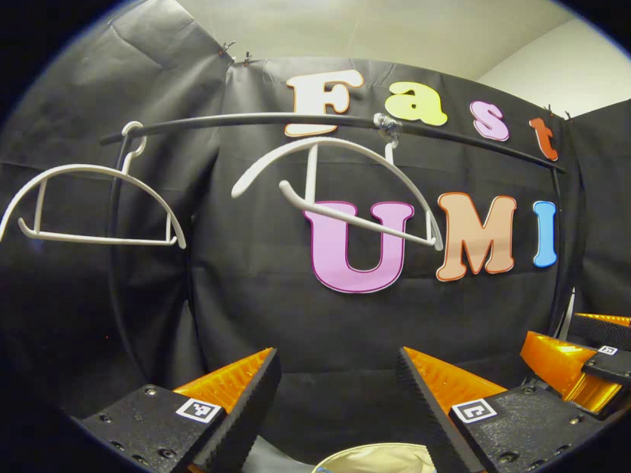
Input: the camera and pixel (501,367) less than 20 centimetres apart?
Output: Nope.
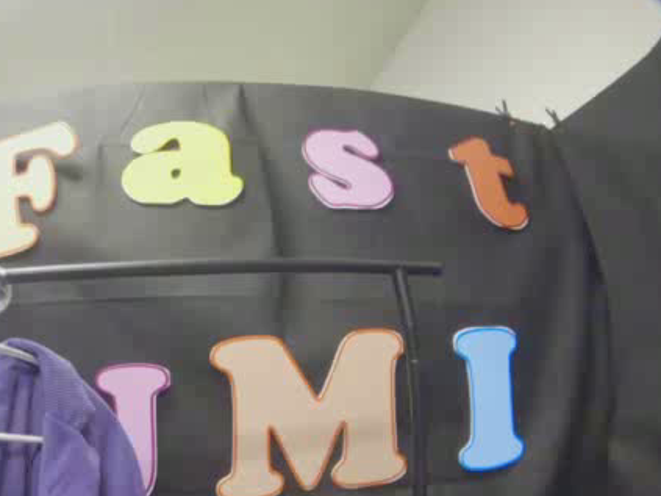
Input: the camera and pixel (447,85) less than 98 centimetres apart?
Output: Nope.
